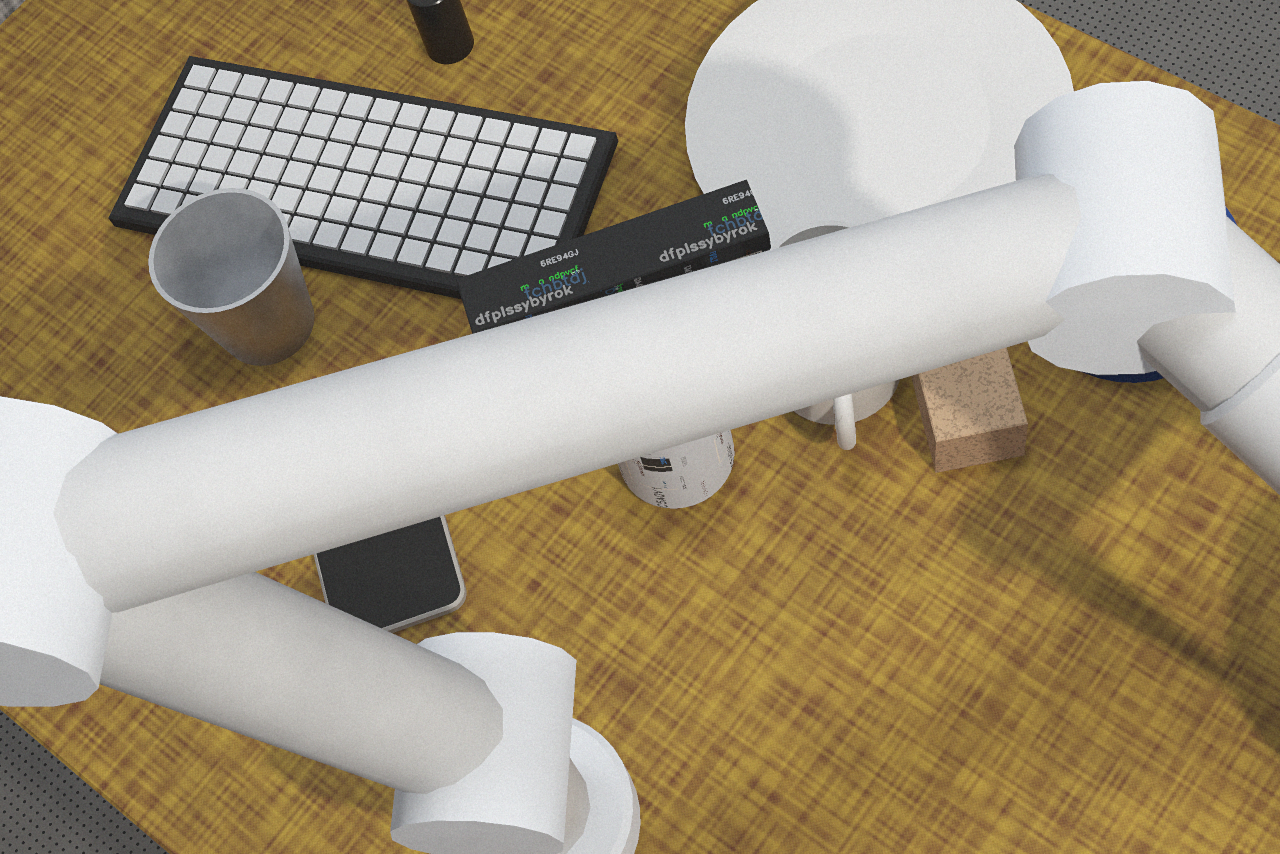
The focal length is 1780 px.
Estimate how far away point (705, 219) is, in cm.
97.6
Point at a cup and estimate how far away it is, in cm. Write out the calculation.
Location: (230, 266)
Opposite edges: (173, 212), (312, 328)
Size in the image = √((312 - 173)² + (328 - 212)²) = 181 px
True size ≈ 10.5 cm
Depth = focal length · true size / size in the image = 1780 · 10.5 / 181 = 103.3 cm
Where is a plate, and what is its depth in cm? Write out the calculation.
Location: (867, 104)
Opposite edges: (687, 144), (1058, 48)
Size in the image = √((1058 - 687)² + (144 - 48)²) = 383 px
True size ≈ 23.2 cm
Depth = focal length · true size / size in the image = 1780 · 23.2 / 383 = 107.8 cm
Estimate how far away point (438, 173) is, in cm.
110.3
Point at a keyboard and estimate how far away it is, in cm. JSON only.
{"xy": [370, 173], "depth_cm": 111.3}
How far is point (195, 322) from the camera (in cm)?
102.4
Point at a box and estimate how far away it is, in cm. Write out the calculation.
Location: (972, 411)
Opposite edges: (923, 424), (1020, 400)
Size in the image = √((1020 - 923)² + (424 - 400)²) = 100 px
True size ≈ 5.3 cm
Depth = focal length · true size / size in the image = 1780 · 5.3 / 100 = 94.3 cm
